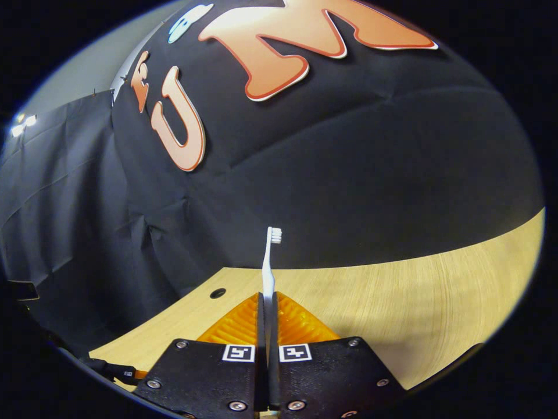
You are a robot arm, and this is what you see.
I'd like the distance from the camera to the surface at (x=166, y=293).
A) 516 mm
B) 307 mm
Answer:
A
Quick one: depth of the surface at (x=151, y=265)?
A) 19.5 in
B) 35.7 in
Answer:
A
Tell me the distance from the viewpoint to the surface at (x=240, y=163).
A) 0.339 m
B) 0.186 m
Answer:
A
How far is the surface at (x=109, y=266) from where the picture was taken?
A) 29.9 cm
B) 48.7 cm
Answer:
B
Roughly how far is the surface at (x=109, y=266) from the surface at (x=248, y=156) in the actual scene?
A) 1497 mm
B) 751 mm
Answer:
B
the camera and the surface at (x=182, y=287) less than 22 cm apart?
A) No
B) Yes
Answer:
A
